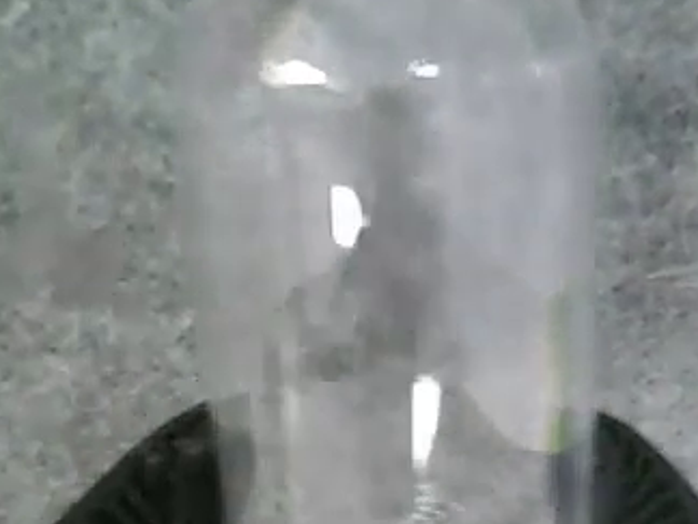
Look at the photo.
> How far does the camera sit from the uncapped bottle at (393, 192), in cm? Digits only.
11.8
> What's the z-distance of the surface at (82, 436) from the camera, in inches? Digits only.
5.4
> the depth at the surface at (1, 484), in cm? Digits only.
14.0
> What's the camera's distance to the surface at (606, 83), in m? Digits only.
0.126
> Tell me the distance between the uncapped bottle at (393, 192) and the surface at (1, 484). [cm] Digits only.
7.1
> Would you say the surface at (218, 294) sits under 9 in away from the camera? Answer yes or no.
Yes
